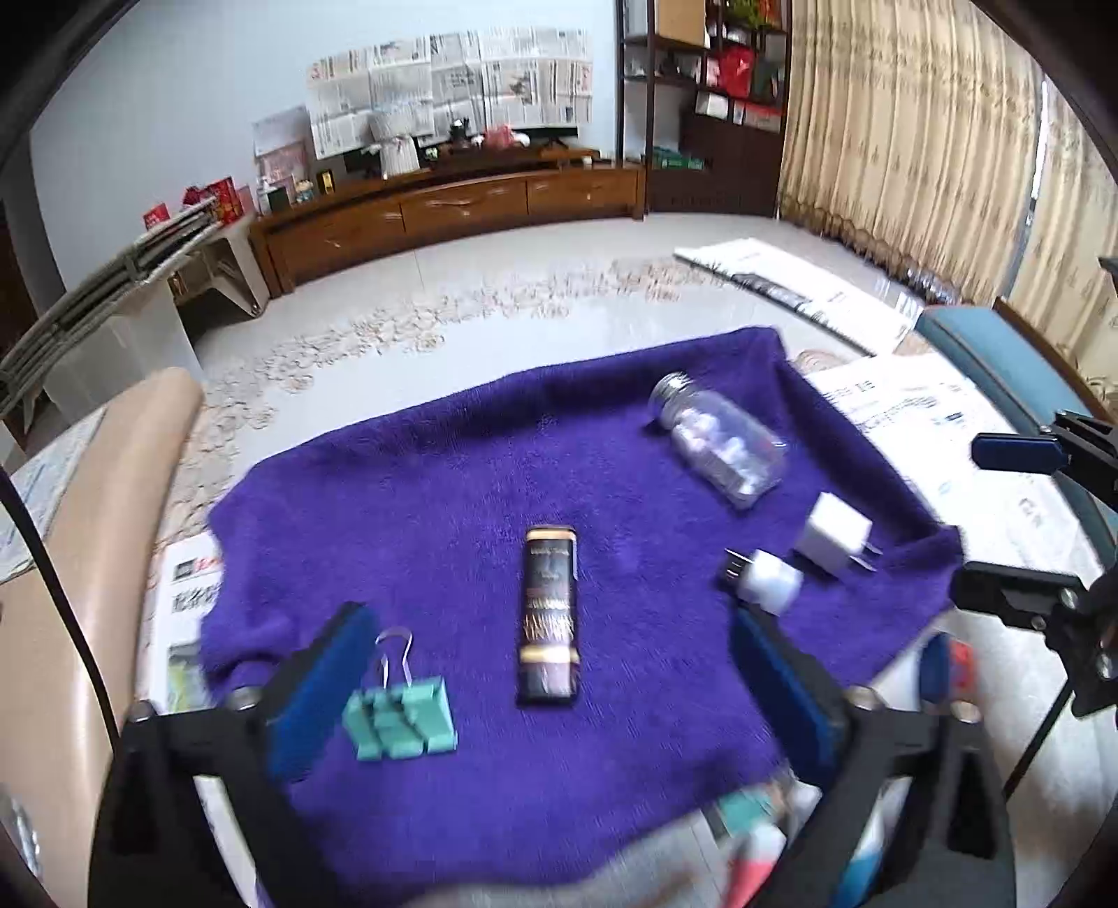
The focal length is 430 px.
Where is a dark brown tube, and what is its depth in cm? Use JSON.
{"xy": [550, 614], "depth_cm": 16.7}
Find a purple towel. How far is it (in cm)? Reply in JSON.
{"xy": [432, 489], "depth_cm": 22.2}
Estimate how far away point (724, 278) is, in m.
0.41
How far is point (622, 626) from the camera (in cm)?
17.3
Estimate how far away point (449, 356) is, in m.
0.32
